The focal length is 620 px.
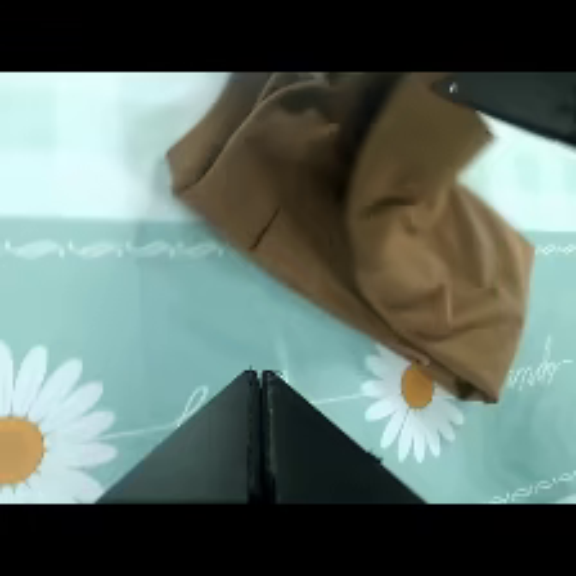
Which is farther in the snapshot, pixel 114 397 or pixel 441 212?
pixel 441 212

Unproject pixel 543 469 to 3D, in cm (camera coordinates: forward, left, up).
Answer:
(58.4, -26.1, -16.2)

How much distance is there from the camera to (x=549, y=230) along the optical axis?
612 millimetres

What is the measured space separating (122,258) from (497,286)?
0.318 meters

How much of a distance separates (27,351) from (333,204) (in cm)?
23.3

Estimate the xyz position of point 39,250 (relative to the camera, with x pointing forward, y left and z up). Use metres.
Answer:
(0.349, 0.129, 0.027)

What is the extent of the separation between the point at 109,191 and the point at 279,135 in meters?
0.121

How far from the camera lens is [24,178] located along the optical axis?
1.141 ft

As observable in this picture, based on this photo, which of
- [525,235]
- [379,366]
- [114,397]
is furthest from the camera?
[525,235]

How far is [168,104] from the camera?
0.400 m

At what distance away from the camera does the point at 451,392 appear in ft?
1.701

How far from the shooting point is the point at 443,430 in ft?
1.682

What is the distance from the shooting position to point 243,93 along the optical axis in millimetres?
428

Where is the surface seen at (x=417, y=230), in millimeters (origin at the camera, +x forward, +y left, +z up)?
(479, -116, 53)

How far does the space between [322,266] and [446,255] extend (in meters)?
0.116

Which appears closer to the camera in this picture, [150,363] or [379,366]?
[150,363]

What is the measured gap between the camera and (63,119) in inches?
14.27

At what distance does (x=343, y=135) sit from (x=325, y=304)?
0.121 m

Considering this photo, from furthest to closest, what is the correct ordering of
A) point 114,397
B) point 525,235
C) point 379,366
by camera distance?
1. point 525,235
2. point 379,366
3. point 114,397

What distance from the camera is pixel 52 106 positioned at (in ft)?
1.180

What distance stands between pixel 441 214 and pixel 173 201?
22.2 centimetres

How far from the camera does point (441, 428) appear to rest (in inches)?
20.11

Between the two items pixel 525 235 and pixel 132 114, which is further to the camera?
pixel 525 235
